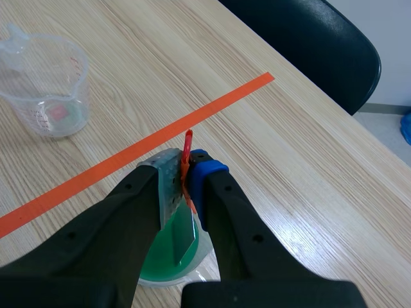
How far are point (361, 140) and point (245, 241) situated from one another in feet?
1.424

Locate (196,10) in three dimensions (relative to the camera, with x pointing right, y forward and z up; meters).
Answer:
(-0.026, 0.496, 0.282)

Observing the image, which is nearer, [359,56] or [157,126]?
[157,126]

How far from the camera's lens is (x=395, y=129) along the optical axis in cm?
154.2

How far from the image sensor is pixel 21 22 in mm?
385

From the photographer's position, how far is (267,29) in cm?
51.5

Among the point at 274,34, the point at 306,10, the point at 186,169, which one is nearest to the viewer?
the point at 186,169

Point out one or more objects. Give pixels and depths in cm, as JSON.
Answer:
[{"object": "green cup", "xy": [168, 261], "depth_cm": 24.6}, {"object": "strip", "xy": [187, 158], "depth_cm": 12.4}]

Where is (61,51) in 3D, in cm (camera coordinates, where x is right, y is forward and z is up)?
(-16.8, 28.1, 11.5)

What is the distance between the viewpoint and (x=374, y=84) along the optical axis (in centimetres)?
42.8

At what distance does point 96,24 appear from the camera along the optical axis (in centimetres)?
41.7

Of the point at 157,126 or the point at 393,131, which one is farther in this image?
the point at 393,131

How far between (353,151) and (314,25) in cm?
25.1

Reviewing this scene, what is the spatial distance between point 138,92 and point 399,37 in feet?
4.060

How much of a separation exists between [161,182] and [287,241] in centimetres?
25.1

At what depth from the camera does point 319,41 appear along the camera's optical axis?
47.2cm

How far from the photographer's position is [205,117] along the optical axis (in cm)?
37.3

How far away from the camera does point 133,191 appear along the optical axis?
87 millimetres
